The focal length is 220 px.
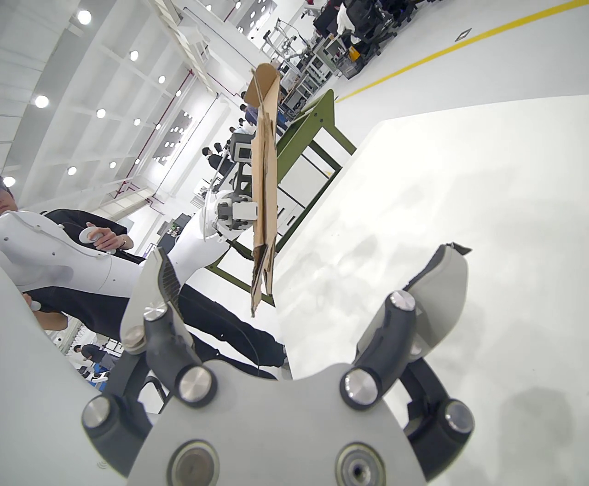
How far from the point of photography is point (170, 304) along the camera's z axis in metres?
0.09

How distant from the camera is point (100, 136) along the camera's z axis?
408.4 centimetres

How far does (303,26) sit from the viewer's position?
484.9 centimetres

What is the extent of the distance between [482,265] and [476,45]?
7.095 feet

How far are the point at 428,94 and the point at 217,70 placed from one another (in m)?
5.35

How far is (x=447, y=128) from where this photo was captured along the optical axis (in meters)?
0.40

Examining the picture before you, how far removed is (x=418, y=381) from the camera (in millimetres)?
72

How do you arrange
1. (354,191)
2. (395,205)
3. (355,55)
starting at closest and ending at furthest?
(395,205)
(354,191)
(355,55)

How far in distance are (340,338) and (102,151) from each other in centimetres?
598.8

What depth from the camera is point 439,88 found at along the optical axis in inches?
61.65

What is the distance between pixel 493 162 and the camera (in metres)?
0.29

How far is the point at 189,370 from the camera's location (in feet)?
0.19

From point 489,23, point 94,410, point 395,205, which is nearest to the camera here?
point 94,410

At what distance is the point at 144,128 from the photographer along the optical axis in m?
5.19

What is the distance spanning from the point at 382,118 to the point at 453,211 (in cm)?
214.0

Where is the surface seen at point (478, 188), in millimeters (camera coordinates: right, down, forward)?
(264, -62, 295)

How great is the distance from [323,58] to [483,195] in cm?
539.0

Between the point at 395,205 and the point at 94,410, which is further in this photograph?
the point at 395,205

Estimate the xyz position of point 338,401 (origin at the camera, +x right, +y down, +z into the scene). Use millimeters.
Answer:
(12, 42, 53)

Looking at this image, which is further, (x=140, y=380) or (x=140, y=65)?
(x=140, y=65)

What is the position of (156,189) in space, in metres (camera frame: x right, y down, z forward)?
(-3.291, -1.061, 5.332)

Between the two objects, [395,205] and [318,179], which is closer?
[395,205]

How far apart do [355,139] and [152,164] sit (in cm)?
509.5
